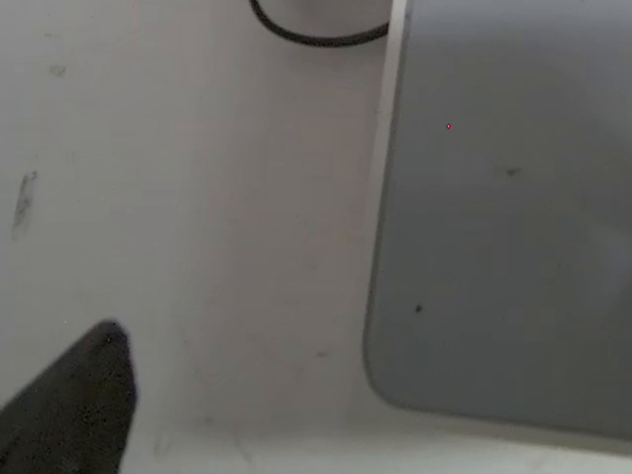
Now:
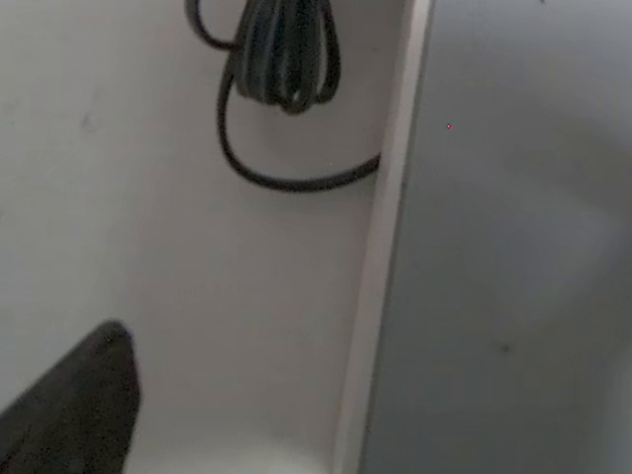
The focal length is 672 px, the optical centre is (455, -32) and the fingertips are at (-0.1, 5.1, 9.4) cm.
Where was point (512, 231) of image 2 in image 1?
[516, 63]
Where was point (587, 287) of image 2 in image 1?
[595, 119]
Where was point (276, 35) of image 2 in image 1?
out of view
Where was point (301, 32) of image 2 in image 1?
out of view
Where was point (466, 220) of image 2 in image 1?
[473, 52]
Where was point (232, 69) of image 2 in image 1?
out of view
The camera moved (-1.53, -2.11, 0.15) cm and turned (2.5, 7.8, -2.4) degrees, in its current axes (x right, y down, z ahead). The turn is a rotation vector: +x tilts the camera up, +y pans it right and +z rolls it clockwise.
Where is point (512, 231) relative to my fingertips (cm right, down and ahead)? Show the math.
In image 1: (516, 63)
Lens distortion: small
With the camera's turn undone = (516, 63) rotated by (-2.5, -7.8, 2.4) degrees = (420, 93)
Shift in y = 93 - 231 = -138 px
Pixels from centre = 93 - (-32) = 125 px
Depth = (focal length * move down - pixels from centre * move ahead) / shift = (672 * (-2.11) - 125 * 0.15) / (-138) = (-1417.92 - 18.75) / (-138) = -1436.67 / (-138) = 10.4 cm
Right of the camera ~ 0.9 cm
Down from the camera ~ 3.8 cm
Offset = (right, down, depth) - fingertips = (0.9, 3.8, 10.4) - (-0.1, 5.1, 9.4) = (1.0, -1.3, 1.0) cm
Would closing now pinch that exact spot? maybe
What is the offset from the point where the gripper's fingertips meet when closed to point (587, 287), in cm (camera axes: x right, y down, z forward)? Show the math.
In image 1: (595, 119)
Lens distortion: small
With the camera's turn undone = (595, 119) rotated by (-2.5, -7.8, 2.4) degrees = (496, 151)
Shift in y = 151 - 287 = -136 px
Pixels from centre = 151 - (-32) = 183 px
Depth = (focal length * move down - pixels from centre * move ahead) / shift = (672 * (-2.11) - 183 * 0.15) / (-136) = (-1417.92 - 27.45) / (-136) = -1445.37 / (-136) = 10.6 cm
Right of the camera ~ 2.1 cm
Down from the camera ~ 4.8 cm
Offset = (right, down, depth) - fingertips = (2.1, 4.8, 10.6) - (-0.1, 5.1, 9.4) = (2.2, -0.3, 1.2) cm
Would closing now pinch that exact spot? maybe
